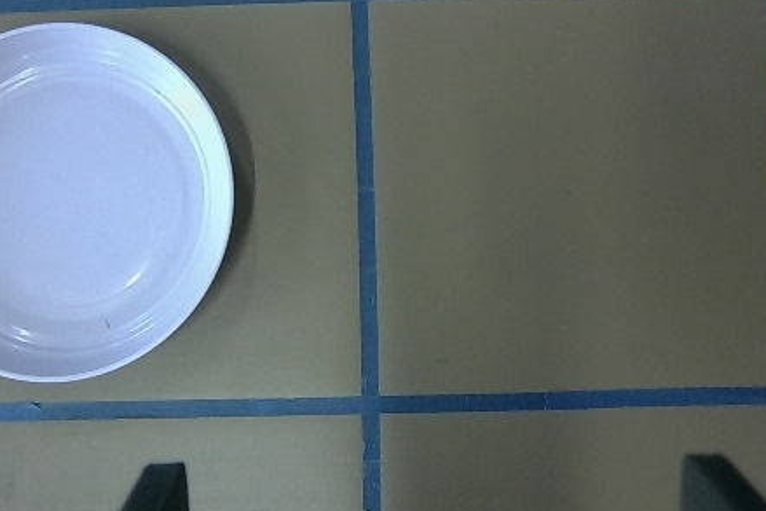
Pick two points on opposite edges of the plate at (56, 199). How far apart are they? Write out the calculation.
True size: about 19.8 cm
Edge pixels: (55, 23), (55, 381)
Size in pixels = 381 - 23 = 358 px
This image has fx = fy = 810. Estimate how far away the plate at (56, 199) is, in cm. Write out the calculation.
Depth = focal length * true size / size in pixels = 810 * 19.8 / 358 = 44.8 cm
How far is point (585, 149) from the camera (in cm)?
46.0
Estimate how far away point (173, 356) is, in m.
0.456
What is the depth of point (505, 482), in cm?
44.3
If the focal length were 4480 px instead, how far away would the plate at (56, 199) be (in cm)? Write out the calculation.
Depth = focal length * true size / size in pixels = 4480 * 19.8 / 358 = 247.8 cm
